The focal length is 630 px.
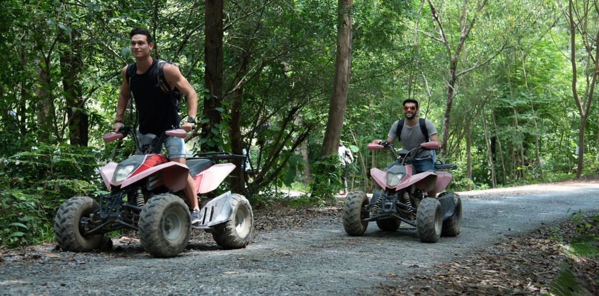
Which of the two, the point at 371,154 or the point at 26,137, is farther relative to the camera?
the point at 371,154

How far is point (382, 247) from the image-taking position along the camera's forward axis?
304 inches

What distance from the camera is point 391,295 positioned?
4.65 m

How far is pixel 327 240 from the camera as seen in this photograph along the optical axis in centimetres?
837

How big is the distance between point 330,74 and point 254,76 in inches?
99.0

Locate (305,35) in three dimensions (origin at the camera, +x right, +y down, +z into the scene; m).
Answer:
(0.14, -2.47, 13.78)

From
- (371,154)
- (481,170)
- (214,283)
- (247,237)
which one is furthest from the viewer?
(481,170)

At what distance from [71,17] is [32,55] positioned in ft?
5.53

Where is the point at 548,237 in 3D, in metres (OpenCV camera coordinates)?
(3.94, 1.42, 9.91)

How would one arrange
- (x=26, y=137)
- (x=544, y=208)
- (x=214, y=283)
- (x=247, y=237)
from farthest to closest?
(x=544, y=208) → (x=26, y=137) → (x=247, y=237) → (x=214, y=283)

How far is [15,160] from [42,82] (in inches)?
111

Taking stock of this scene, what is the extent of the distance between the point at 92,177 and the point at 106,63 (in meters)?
3.06

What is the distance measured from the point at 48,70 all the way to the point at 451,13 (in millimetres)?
25056

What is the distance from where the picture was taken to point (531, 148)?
40.8 metres

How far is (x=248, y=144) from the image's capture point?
15633mm

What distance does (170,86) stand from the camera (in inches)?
259

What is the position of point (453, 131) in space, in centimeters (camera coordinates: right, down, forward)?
(881, -92, 3578)

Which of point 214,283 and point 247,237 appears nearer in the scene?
point 214,283

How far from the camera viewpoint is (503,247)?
836 cm

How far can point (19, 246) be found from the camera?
686cm

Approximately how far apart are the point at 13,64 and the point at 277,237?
488cm

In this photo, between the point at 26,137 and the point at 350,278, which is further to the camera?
the point at 26,137

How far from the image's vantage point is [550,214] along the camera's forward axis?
13867 millimetres
